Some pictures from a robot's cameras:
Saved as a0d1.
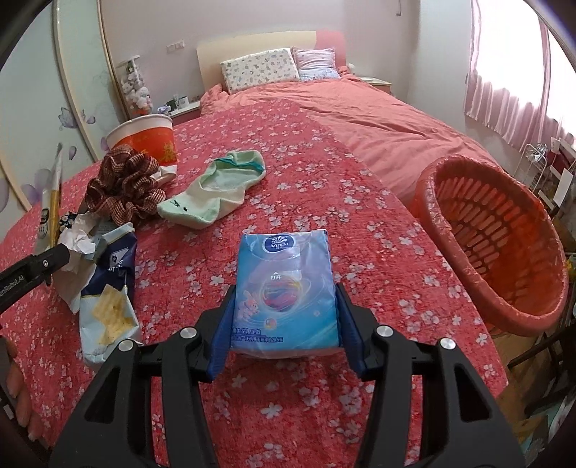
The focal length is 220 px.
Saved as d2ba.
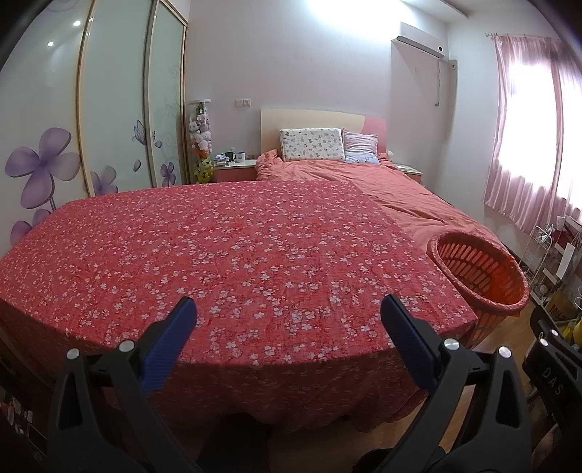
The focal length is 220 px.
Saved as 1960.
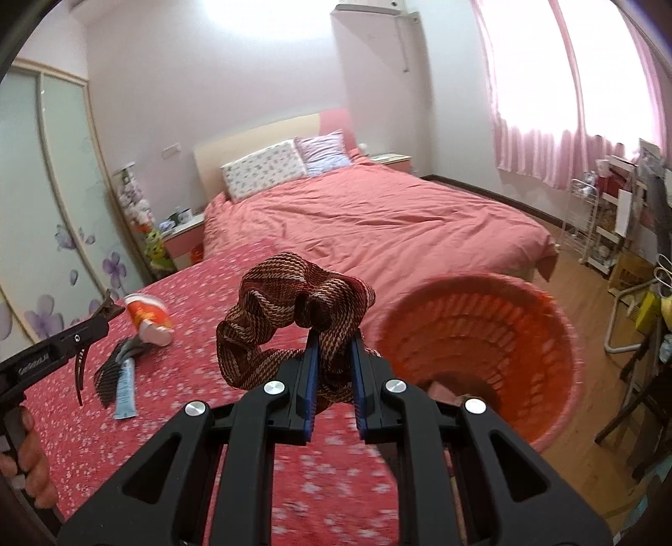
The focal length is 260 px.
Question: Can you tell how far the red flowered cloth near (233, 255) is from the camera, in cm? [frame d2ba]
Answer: 33.3 cm.

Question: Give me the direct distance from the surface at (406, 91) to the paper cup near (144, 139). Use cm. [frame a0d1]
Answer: 330.7 cm.

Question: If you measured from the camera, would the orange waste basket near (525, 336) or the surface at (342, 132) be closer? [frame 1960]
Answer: The orange waste basket near (525, 336).

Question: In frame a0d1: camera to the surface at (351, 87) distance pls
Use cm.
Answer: 144.8 cm.

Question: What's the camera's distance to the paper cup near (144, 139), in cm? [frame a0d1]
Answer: 19.5 cm.

